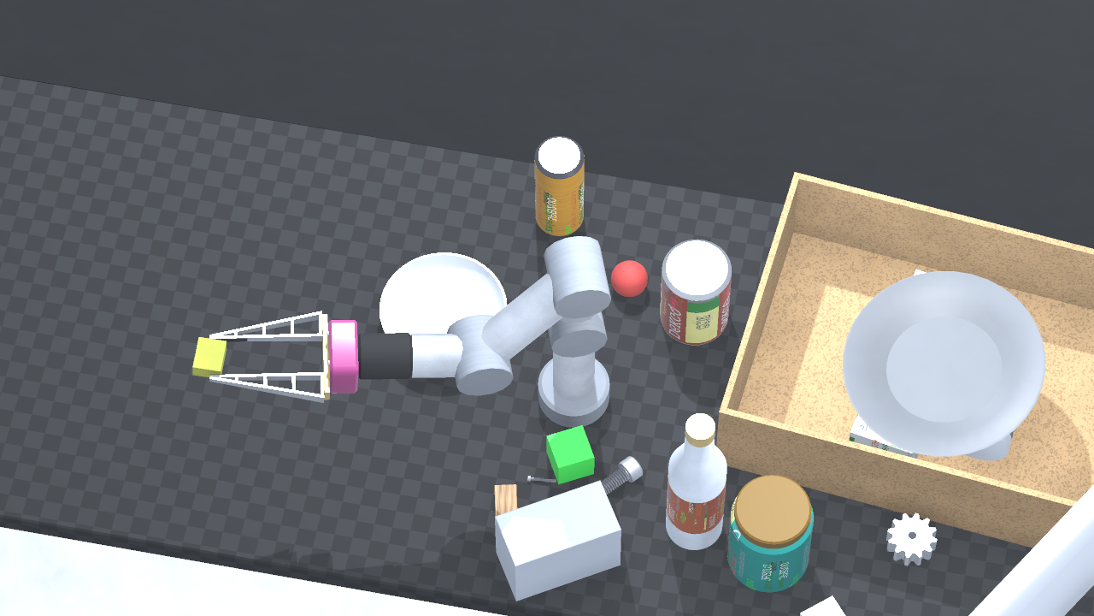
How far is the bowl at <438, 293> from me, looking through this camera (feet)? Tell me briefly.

Depth: 14.4 feet.

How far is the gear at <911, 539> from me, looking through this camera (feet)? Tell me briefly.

Depth: 13.9 feet.

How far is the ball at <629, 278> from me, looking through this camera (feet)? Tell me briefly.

Depth: 14.3 feet.

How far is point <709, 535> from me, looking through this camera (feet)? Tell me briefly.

Depth: 13.9 feet.

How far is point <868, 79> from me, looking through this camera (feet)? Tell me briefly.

Depth: 15.7 feet.

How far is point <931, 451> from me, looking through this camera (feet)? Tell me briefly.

Depth: 13.8 feet.

